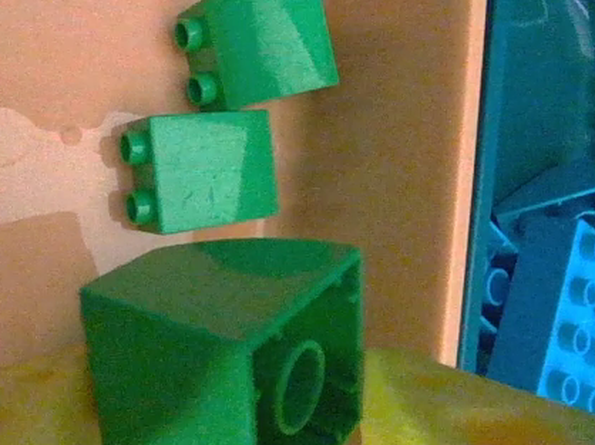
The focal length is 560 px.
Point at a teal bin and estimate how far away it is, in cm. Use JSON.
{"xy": [582, 44], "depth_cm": 26.1}
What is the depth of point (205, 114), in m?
0.153
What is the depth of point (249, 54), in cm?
15.2
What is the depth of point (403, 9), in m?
0.155
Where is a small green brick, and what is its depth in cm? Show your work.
Location: (202, 167)
Edge pixels: (134, 177), (272, 162)
Size in pixels = √((272 - 134)² + (177 - 162)²) = 139 px
True size ≈ 4.0 cm
Distance = focal length · true size / size in pixels = 560 · 4.0 / 139 = 16.1 cm
